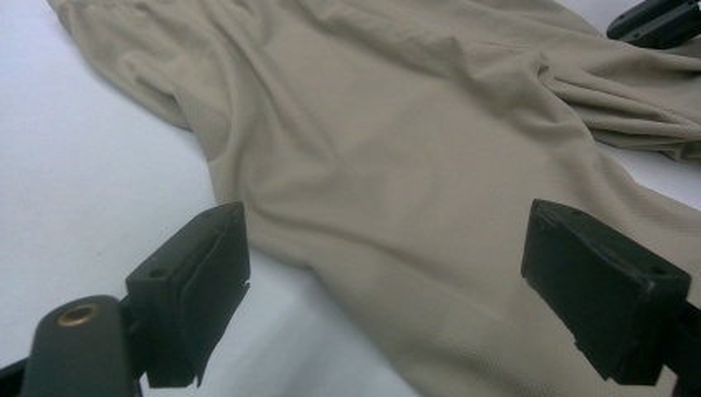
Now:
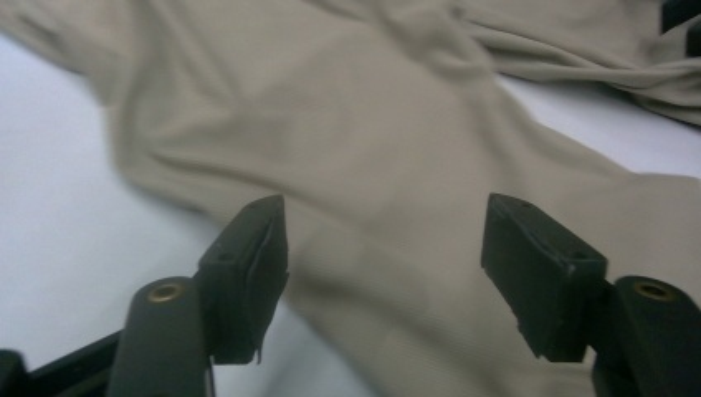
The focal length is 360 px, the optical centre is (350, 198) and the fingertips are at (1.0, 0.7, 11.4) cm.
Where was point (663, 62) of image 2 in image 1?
out of view
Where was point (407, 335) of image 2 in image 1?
out of view
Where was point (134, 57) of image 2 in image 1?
[239, 115]
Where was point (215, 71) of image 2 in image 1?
[311, 128]
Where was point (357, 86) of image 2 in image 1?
[447, 143]
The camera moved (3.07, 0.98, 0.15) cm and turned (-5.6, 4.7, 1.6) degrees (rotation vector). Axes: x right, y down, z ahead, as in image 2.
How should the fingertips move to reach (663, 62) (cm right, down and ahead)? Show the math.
Same point in image 1: out of view, so can't triangulate
Depth by eye ≈ 21.7 cm
Right of the camera ≈ 19.1 cm
Down from the camera ≈ -8.3 cm
From the fingertips = (right, down, depth) - fingertips = (19.1, -8.3, 21.7) - (1.0, 0.7, 11.4) = (18.1, -9.0, 10.3) cm
Between the fingers? no
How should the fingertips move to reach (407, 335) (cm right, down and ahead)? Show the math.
Same point in image 1: out of view, so can't triangulate
Depth by eye ≈ 12.9 cm
Right of the camera = (x - centre x) × depth / focal length = (407 - 350) × 12.9 / 360 = 2.0 cm
Down from the camera = (y - centre y) × depth / focal length = (335 - 198) × 12.9 / 360 = 4.9 cm
From the fingertips = (right, down, depth) - fingertips = (2.0, 4.9, 12.9) - (1.0, 0.7, 11.4) = (1.0, 4.2, 1.5) cm
Between the fingers? no
